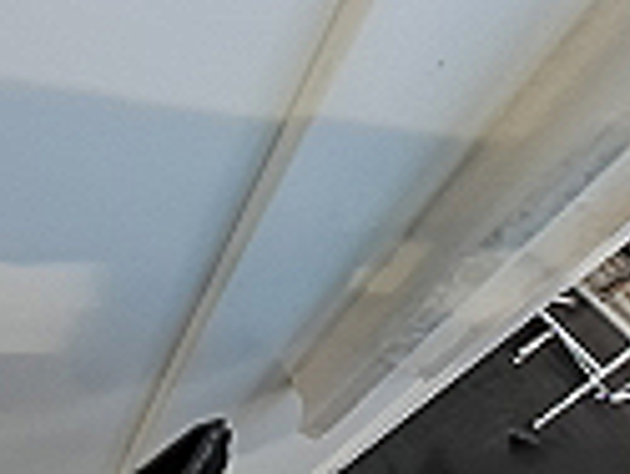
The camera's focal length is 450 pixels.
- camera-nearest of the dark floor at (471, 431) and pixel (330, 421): pixel (330, 421)
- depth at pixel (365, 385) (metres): 0.181
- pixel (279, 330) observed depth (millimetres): 181
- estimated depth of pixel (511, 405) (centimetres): 166.2
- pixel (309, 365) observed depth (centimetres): 20.4
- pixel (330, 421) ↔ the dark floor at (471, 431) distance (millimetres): 1492
